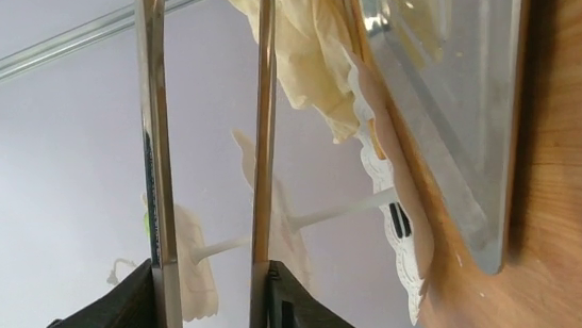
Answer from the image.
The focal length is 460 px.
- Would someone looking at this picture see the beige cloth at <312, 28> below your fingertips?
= no
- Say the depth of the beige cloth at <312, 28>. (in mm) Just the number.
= 498
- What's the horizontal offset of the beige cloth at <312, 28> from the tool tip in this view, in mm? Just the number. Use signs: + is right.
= 90
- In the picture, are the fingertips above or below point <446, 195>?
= below
